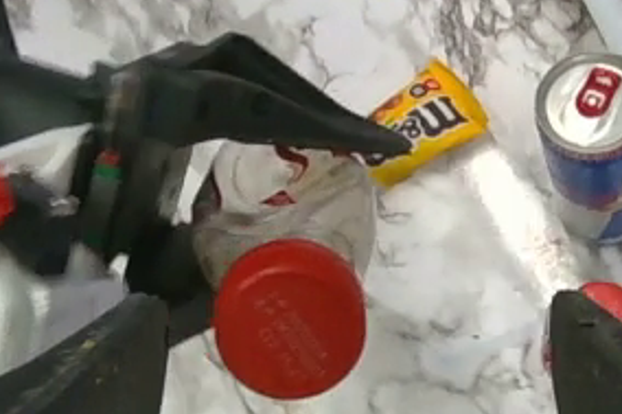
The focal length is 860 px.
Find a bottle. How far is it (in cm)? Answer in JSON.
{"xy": [281, 215], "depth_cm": 28.9}
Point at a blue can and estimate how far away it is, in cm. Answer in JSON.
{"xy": [592, 97], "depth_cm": 38.5}
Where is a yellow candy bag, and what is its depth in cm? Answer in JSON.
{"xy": [436, 108], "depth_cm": 53.4}
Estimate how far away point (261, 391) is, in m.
0.223
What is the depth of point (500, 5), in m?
0.573
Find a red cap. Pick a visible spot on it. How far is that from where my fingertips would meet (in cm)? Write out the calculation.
Where the fingertips would meet: at (356, 313), depth ≈ 14.9 cm
Red cap: at (290, 303), depth ≈ 21.8 cm
Ahead = object depth - fingertip depth = 21.8 - 14.9 = 6.9 cm
Right of the fingertips ≈ -1.9 cm
Down from the fingertips ≈ 0.7 cm
Total distance = √(ahead² + right² + down²) = √(6.9² + (-1.9)² + 0.7²) = 7.2 cm
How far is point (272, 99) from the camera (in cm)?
27.7
